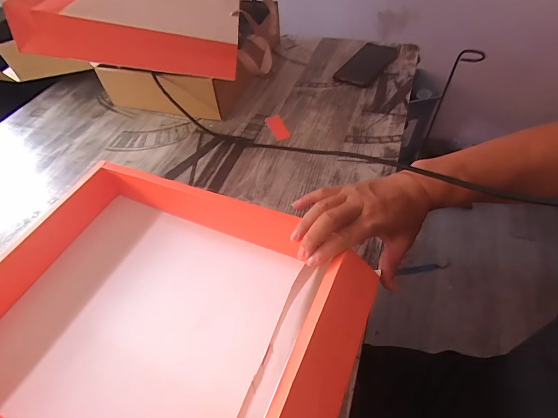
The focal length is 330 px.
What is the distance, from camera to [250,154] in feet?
1.846

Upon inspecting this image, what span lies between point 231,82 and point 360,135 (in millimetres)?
241

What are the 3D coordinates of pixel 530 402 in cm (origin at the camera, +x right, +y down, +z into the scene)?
(23.3, 18.0, 31.2)

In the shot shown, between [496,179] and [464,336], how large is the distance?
0.862m

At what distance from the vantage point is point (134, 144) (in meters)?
0.599

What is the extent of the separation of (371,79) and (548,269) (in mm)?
1043

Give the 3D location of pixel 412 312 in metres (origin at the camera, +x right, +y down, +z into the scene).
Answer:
(0.439, 0.342, 1.094)

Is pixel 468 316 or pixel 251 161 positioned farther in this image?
pixel 468 316

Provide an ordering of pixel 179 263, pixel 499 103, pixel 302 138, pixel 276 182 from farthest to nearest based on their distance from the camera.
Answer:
pixel 499 103 > pixel 302 138 > pixel 276 182 > pixel 179 263

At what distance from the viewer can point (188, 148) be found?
581 millimetres

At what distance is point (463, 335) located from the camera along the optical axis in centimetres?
105.3

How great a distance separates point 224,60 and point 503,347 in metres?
1.126

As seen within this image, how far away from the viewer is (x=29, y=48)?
19.83 inches

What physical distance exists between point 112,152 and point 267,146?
0.285 m

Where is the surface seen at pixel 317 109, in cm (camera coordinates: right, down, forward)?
(7.3, -19.1, 63.1)

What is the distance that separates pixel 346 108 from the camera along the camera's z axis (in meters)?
0.630

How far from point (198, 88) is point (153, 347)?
16.85 inches

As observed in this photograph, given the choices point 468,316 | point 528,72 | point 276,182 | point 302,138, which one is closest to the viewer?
point 276,182

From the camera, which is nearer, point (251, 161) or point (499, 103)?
point (251, 161)

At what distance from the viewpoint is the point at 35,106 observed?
706 millimetres

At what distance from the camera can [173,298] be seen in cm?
41.4

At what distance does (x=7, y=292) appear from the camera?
0.412m

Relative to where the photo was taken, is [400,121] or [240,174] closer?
[240,174]
